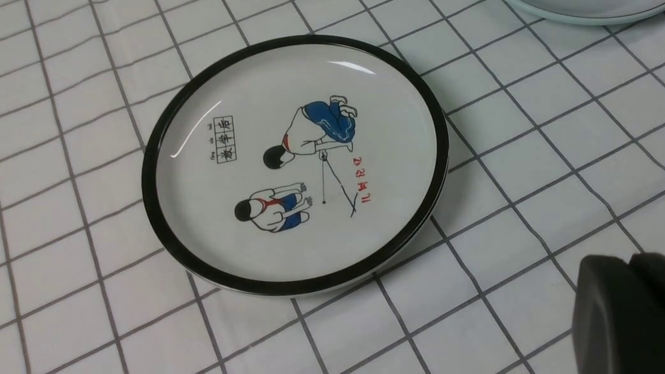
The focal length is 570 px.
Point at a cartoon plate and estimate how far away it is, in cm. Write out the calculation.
Location: (297, 149)
Opposite edges: (143, 165), (446, 165)
Apparent size = 446 - 143 = 303 px
Physical size ≈ 19.1 cm
Depth = focal length · physical size / apparent size = 570 · 19.1 / 303 = 35.9 cm
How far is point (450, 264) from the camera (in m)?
0.336
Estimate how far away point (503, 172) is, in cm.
36.8
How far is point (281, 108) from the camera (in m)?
0.394
